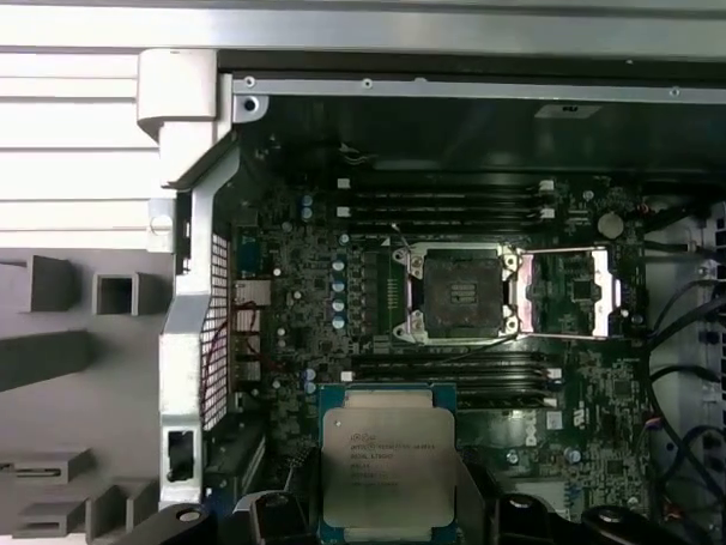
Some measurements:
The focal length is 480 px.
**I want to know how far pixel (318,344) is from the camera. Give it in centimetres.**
I'd estimate 34.4 cm.

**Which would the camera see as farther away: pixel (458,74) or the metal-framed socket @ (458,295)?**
Probably the metal-framed socket @ (458,295).

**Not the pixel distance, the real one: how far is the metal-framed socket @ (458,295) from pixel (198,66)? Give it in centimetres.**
Roughly 23.0 cm in a straight line.

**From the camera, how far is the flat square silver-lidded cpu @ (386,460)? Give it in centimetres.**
It's about 15.1 cm away.

